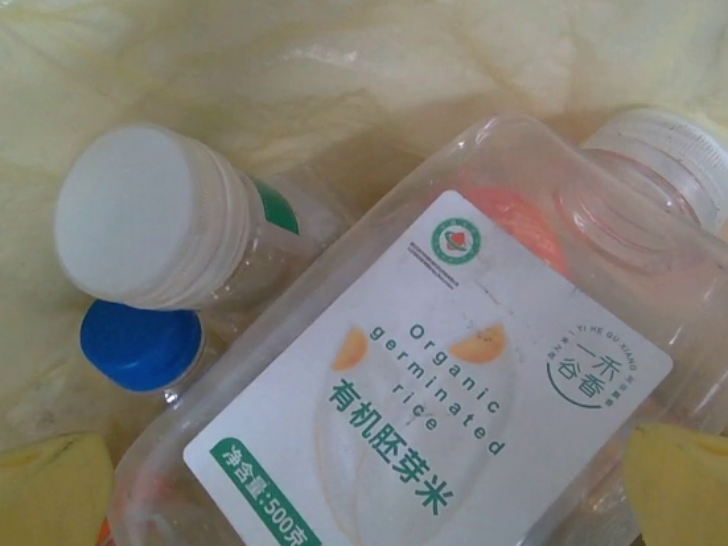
The camera sees the yellow bag near column 330, row 32 at a depth of five inches.
For the point at column 164, row 124 versus the point at column 61, row 526, the deeper object is the point at column 164, row 124.
The point at column 690, row 117 appears at a camera distance of five inches.
The vector from the yellow bag near column 330, row 32 to the point at column 690, row 117 has a length of four inches.
